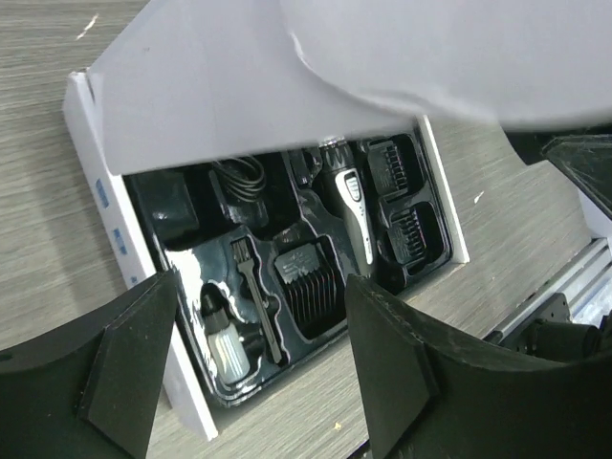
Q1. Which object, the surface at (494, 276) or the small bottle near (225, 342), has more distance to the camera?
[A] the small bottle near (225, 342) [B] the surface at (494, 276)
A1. [B]

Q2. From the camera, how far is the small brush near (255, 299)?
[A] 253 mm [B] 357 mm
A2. [A]

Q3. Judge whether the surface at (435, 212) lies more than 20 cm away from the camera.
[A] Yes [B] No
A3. [A]

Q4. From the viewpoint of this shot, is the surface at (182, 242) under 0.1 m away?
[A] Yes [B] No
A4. [B]

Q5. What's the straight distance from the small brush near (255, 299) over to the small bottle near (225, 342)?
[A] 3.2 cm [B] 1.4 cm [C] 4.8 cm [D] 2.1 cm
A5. [A]

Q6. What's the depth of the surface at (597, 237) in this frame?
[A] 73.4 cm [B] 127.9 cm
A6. [A]

